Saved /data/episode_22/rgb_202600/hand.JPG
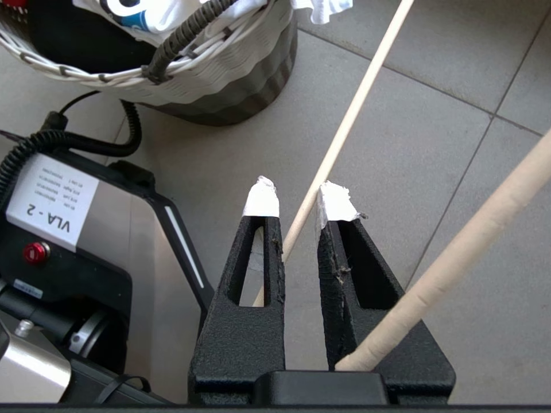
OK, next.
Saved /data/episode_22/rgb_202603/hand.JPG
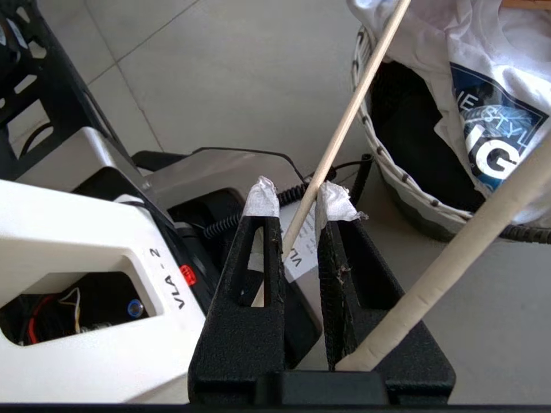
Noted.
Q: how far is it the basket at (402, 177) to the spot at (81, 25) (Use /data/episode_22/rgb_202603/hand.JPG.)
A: 106.9 centimetres
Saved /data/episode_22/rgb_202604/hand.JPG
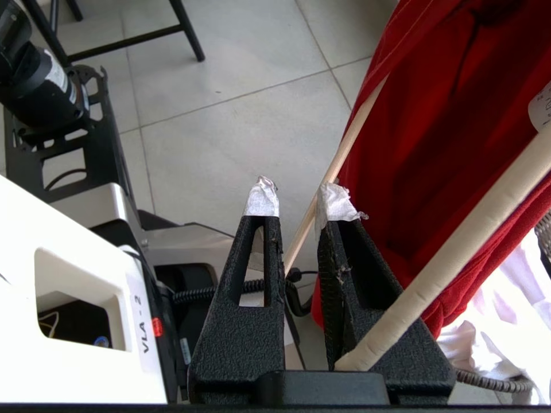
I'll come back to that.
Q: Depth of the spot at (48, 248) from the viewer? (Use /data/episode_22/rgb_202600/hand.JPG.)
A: 46.2 centimetres
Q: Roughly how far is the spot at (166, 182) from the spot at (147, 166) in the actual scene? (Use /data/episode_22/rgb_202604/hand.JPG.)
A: 8.4 centimetres
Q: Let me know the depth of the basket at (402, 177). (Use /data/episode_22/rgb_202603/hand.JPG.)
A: 42.8 centimetres
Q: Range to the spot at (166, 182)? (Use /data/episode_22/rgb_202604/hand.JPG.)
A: 104.2 centimetres
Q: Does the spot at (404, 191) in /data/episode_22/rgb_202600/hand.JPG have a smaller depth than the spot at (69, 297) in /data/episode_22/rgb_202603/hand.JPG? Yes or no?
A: no
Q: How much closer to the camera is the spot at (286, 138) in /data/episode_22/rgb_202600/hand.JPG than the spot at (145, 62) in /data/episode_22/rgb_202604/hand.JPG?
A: 57.7 centimetres
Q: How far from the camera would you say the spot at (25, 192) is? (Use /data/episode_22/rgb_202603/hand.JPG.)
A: 22.7 centimetres
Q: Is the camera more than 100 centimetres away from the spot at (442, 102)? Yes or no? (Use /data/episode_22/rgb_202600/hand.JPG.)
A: no
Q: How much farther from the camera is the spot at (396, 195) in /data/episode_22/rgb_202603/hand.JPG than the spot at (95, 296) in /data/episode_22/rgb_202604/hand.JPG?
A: 32.3 centimetres
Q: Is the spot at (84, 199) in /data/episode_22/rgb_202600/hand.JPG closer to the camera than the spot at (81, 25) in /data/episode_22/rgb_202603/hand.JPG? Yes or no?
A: yes
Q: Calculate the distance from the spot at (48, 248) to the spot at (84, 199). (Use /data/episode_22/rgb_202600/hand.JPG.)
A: 8.3 centimetres
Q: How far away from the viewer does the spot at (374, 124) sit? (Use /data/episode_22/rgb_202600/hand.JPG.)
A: 66.7 centimetres
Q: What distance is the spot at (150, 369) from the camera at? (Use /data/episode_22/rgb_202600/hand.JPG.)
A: 45.0 centimetres
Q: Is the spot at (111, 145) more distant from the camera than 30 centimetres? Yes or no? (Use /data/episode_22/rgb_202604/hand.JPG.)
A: yes
